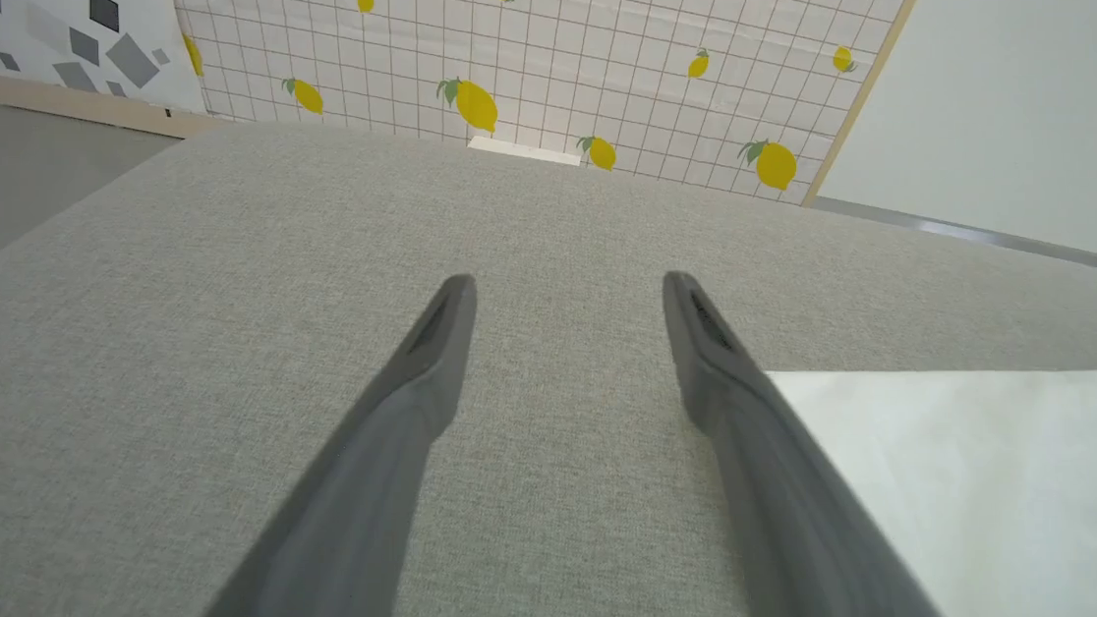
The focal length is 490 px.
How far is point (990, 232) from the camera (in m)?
1.156
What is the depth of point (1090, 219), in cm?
110.8
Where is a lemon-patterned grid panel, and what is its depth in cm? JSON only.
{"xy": [535, 36], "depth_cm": 85.8}
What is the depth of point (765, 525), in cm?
7.6
